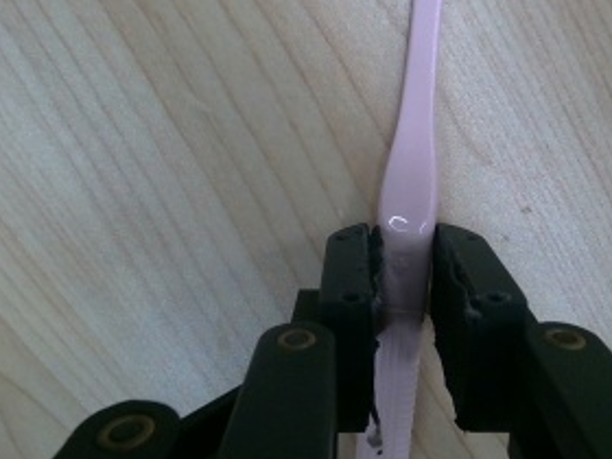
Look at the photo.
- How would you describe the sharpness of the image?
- The image is somewhat soft, with limited fine detail.
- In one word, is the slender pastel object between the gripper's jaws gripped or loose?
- Gripped
- How far does the point at (298, 121) lie from the point of view of this shot?
- Close to 0.105 m.
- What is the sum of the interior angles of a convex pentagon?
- 540 degrees
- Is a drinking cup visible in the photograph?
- No, there is no drinking cup in view.
- what is distance of the pink toothbrush near (412, 143) to the camera
- Close to 0.101 m.
- The point at (385, 7) and the point at (538, 328): which of them is farther from the lens?
- The point at (385, 7) lies farther out.
